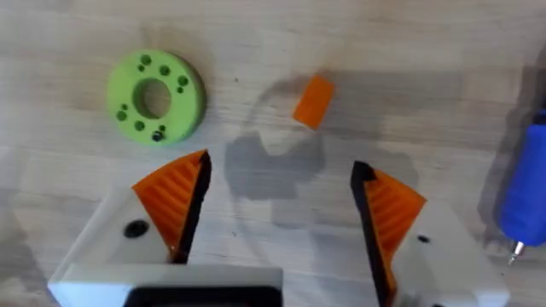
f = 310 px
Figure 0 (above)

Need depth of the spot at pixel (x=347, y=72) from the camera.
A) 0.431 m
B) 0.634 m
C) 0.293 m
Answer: C
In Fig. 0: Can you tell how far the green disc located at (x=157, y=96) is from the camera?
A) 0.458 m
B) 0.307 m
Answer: B
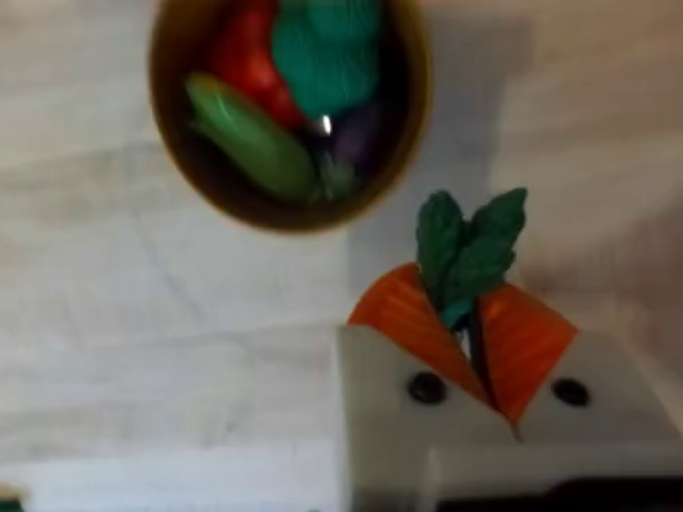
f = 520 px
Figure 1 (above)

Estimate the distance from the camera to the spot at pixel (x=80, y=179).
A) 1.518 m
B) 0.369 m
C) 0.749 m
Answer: B
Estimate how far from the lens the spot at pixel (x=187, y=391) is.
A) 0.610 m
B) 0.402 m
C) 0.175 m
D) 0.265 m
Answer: B
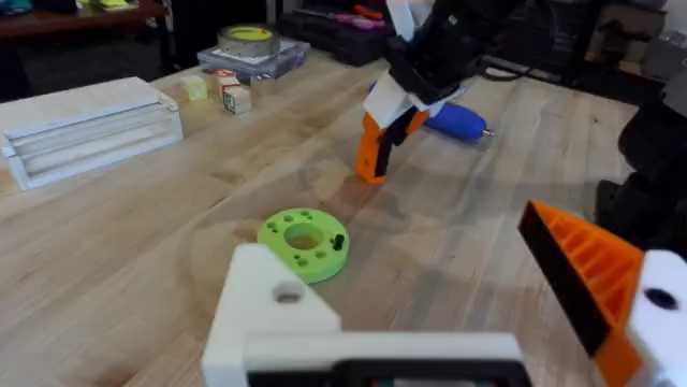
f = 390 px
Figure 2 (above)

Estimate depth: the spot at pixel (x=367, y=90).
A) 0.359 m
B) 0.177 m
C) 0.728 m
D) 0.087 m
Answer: C
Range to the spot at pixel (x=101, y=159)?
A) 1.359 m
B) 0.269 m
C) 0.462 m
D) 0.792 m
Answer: C
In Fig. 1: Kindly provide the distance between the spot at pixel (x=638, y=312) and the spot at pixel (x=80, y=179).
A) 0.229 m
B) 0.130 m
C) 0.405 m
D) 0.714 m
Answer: C
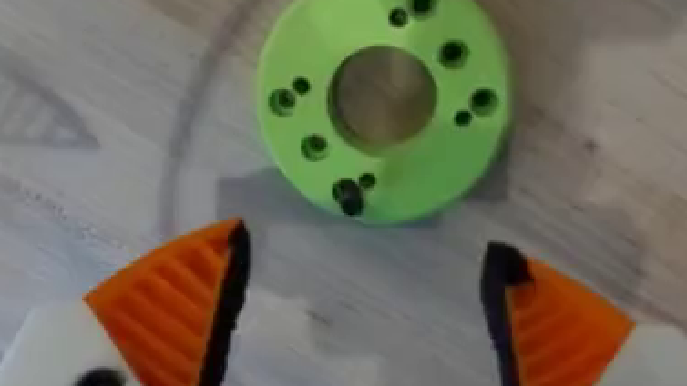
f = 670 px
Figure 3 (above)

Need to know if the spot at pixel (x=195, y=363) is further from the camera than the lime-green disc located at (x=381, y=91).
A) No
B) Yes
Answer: A
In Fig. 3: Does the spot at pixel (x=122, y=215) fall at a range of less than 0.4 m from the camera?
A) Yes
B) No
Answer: A
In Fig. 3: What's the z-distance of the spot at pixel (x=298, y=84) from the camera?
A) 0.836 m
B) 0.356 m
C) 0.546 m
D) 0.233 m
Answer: D
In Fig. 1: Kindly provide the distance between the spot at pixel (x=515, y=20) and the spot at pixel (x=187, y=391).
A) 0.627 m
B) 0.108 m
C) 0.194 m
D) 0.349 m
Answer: D
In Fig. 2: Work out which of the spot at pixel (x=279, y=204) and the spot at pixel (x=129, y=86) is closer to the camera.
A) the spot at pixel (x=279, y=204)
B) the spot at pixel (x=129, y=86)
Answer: A
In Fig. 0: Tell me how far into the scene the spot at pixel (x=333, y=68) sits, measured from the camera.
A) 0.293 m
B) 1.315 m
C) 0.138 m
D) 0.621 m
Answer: A
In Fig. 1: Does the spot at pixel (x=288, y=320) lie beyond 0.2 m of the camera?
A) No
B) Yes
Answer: B
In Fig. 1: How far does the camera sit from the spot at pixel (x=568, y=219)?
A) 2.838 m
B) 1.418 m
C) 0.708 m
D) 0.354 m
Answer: D
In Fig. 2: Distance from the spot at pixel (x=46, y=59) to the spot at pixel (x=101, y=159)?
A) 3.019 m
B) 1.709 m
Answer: A
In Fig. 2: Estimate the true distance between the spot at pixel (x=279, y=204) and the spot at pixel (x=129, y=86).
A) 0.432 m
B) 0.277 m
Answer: B
